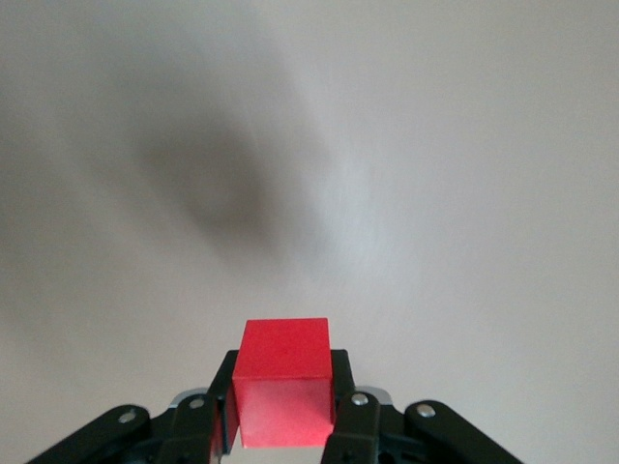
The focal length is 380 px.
(1) How wide is the red cube where the fingers would close on it (centimeters)? No need to be exact.
Solution: About 3 cm.
(2) So how far away from us is the red cube in this picture (centimeters)? No need to be exact.
Solution: About 13 cm.
(3) Quick question, how long is the red cube (centimeters)? No need to be exact.
Solution: About 5 cm.
